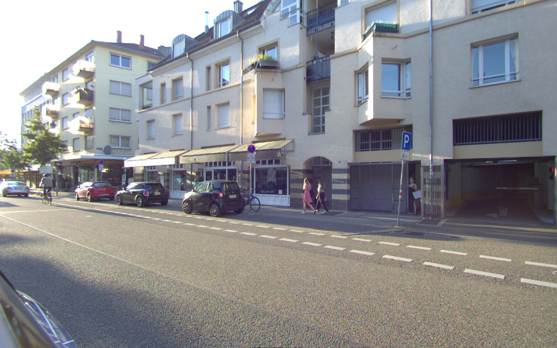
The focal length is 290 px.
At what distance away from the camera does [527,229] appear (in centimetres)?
910

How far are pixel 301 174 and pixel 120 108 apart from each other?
27.6 meters

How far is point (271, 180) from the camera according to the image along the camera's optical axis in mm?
17055

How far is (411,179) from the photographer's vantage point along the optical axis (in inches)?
505

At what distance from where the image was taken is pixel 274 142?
16.4 meters

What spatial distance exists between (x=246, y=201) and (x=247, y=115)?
580cm

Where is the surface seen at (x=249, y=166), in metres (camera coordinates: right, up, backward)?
(-1.53, 0.41, -17.61)

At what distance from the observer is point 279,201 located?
54.0 ft

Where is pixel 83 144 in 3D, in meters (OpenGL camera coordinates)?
(-22.65, 3.25, -34.33)

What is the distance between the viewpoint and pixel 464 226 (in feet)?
32.0

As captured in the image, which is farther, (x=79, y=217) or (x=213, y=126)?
(x=213, y=126)

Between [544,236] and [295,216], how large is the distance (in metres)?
8.06

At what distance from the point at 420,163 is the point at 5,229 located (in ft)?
52.8

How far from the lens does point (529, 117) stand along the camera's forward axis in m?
11.8

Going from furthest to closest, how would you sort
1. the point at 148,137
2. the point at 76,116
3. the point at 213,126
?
1. the point at 76,116
2. the point at 148,137
3. the point at 213,126

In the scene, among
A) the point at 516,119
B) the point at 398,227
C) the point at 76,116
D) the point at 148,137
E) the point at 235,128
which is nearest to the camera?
the point at 398,227

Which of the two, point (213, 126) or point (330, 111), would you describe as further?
point (213, 126)

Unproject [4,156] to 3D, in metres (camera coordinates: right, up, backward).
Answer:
(-40.43, 2.47, -43.40)

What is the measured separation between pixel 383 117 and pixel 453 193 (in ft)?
21.5

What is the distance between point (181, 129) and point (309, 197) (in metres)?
13.7

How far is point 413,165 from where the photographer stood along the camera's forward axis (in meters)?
13.9

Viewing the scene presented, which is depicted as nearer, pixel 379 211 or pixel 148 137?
pixel 379 211

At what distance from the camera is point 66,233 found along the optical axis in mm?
7800
